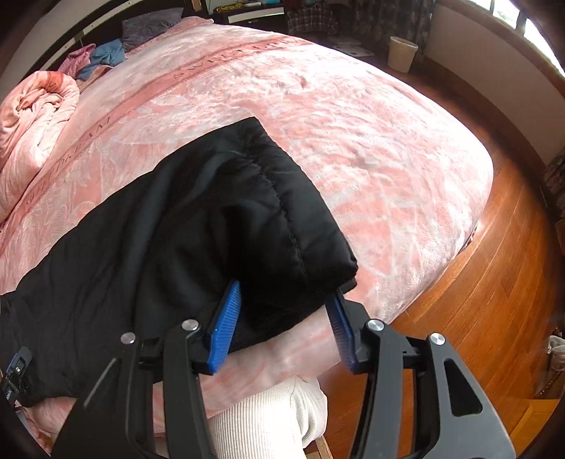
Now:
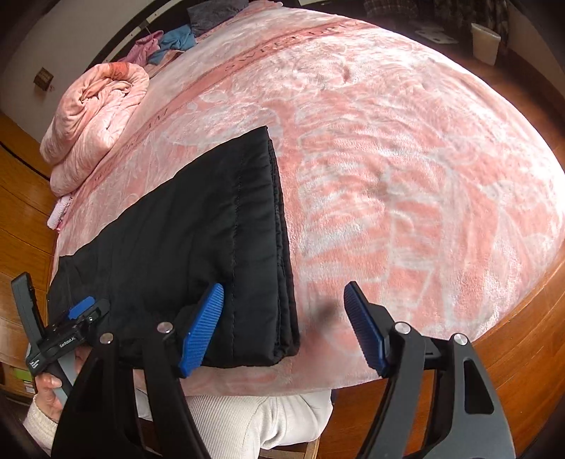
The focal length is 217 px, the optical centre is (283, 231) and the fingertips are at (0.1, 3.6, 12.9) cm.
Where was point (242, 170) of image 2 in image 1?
[248, 146]
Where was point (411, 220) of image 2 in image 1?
[390, 178]
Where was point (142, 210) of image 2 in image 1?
[122, 204]
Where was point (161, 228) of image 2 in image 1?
[160, 212]
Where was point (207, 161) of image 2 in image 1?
[201, 143]
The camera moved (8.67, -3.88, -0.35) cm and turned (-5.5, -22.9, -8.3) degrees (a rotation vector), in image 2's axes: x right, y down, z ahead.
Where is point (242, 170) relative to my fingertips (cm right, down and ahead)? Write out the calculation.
Same point in image 1: (248, 146)
Lens distortion: small
Without the rotation = (248, 146) rotated by (5.5, 22.9, 8.3) degrees = (352, 120)
Disparity in x = 352 - 242 = 110 px
Pixels from centre = 352 - 283 = 69 px
Depth = (focal length × move right - pixels from centre × move ahead) / disparity = (217 × 8.67 - 69 × (-0.35)) / 110 = (1881.39 - (-24.15)) / 110 = 1905.54 / 110 = 17.3 cm
Right of the camera ≈ -3.4 cm
Down from the camera ≈ -5.1 cm
From the fingertips = (right, down, depth) - fingertips = (-3.4, -5.1, 17.3) - (0.1, 3.6, 12.9) = (-3.5, -8.7, 4.4) cm
If I closed now, would that point be between the fingertips? no
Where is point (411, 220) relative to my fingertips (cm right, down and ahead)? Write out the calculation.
Same point in image 1: (390, 178)
Lens distortion: large, but it has little effect on this depth
Without the rotation = (390, 178) rotated by (5.5, 22.9, 8.3) degrees = (554, 161)
Disparity in x = 554 - 411 = 143 px
Pixels from centre = 554 - 283 = 271 px
Depth = (focal length × move right - pixels from centre × move ahead) / disparity = (217 × 8.67 - 271 × (-0.35)) / 143 = (1881.39 - (-94.85)) / 143 = 1976.24 / 143 = 13.8 cm
Right of the camera ≈ 9.4 cm
Down from the camera ≈ -0.8 cm
From the fingertips = (right, down, depth) - fingertips = (9.4, -0.8, 13.8) - (0.1, 3.6, 12.9) = (9.3, -4.4, 0.9) cm
If I closed now, would that point be between the fingertips? no
